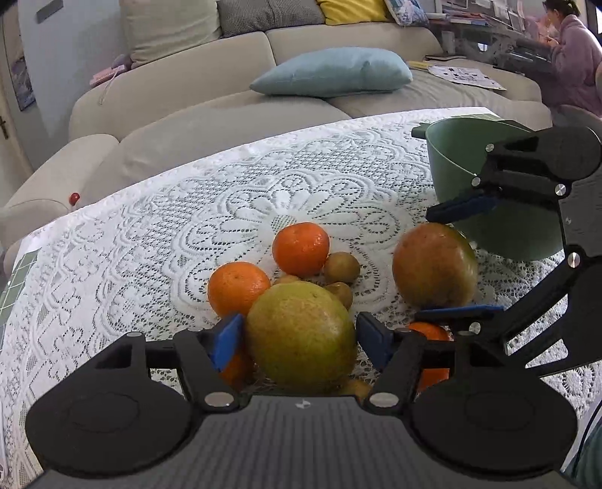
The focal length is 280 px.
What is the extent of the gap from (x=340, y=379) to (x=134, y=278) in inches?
9.33

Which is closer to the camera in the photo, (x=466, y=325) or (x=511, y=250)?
(x=466, y=325)

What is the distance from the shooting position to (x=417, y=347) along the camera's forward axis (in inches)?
3.53

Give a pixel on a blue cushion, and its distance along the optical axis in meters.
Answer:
[331, 73], 0.641 meters

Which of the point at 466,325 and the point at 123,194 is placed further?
the point at 123,194

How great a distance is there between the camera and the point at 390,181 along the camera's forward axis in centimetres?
32.8

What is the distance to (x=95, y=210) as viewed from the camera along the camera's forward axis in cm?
41.9

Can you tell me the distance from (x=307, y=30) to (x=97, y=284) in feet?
4.254

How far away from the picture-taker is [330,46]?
40.68 inches

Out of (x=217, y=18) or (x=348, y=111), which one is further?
(x=217, y=18)

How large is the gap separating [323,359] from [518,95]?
50.10 inches

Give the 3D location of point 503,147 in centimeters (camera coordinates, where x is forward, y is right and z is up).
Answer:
(13.7, 12.9, 6.7)

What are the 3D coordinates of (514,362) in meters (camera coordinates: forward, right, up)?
(0.062, 0.064, -0.034)

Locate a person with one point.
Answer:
(572, 56)

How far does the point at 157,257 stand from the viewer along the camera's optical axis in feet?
0.926

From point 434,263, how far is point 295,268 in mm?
102

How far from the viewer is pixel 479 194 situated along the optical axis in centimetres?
14.8

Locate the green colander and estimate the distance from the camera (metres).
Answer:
(451,150), 0.271 metres

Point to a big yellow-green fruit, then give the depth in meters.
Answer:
[301,338], 0.131 meters

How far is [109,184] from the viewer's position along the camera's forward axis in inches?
20.13

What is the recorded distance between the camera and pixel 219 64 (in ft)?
3.129
